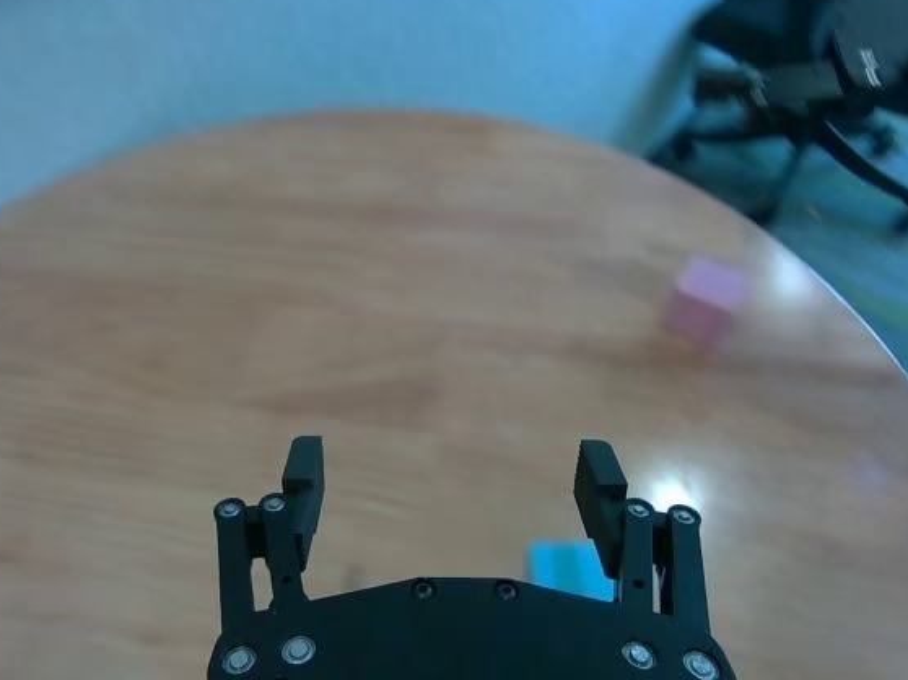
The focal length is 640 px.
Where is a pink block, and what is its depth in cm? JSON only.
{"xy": [708, 293], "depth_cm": 32.6}
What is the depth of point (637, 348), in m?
0.341
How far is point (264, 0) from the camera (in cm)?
55.0
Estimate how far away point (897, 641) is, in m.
0.237
